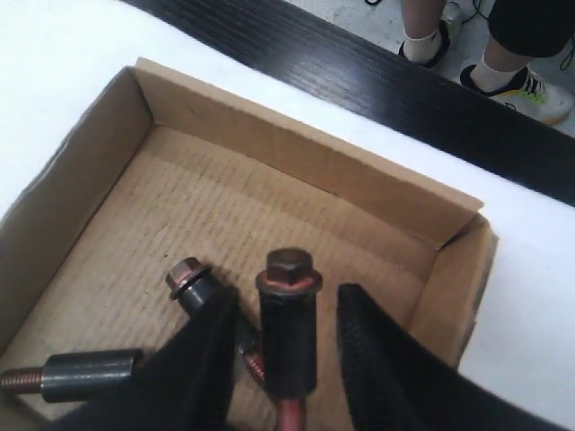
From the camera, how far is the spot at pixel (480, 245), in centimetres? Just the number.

16.2

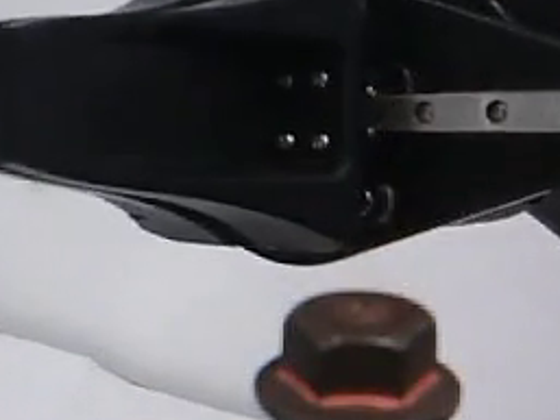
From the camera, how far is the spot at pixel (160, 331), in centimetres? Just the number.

75.3

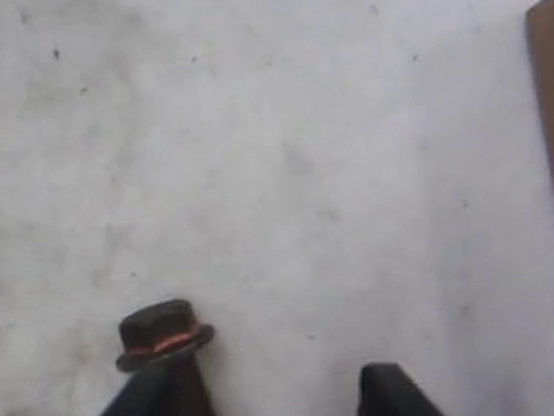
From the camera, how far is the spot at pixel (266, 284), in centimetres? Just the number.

16.9

